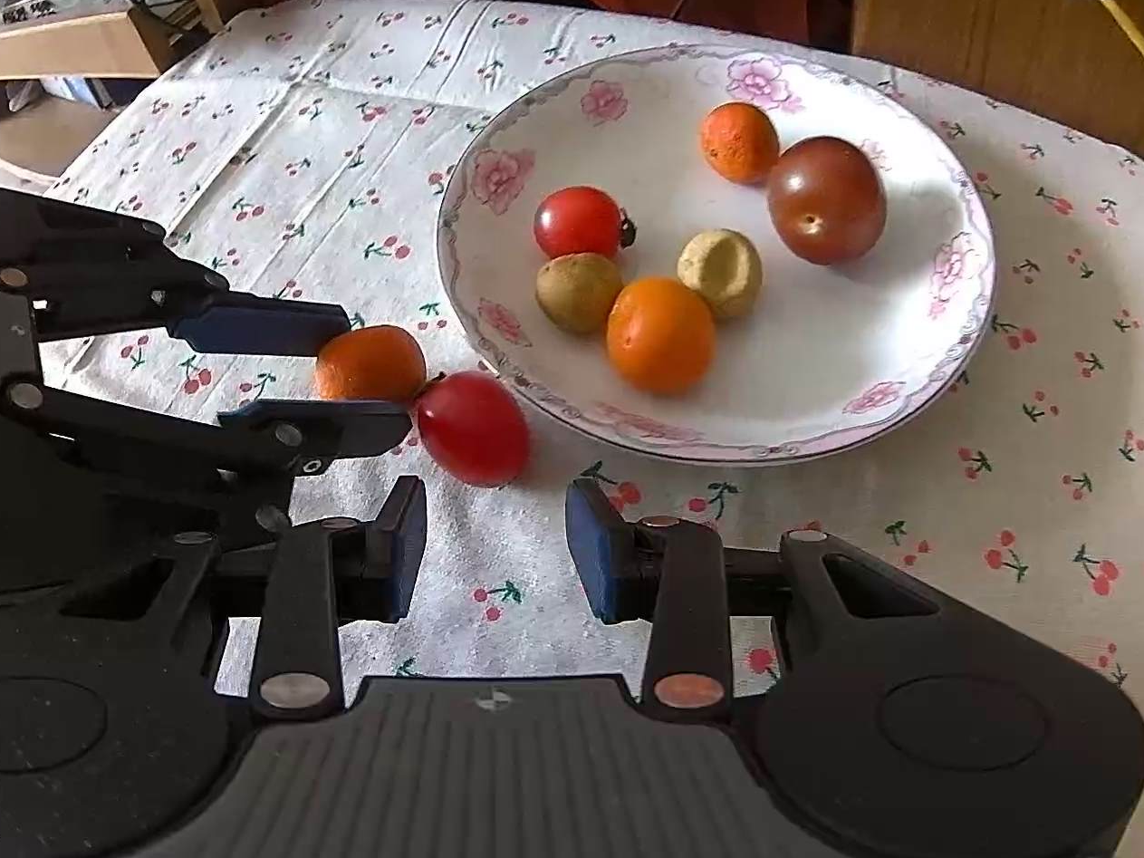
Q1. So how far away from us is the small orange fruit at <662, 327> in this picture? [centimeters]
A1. 17.4 cm

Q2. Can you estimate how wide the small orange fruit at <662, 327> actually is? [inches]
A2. 1.2 in

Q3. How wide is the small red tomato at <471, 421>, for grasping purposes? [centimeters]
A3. 2.7 cm

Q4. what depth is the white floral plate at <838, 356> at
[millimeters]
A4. 184 mm

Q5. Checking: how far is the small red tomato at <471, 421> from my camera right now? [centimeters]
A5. 18.0 cm

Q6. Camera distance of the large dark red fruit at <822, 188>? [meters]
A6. 0.183 m

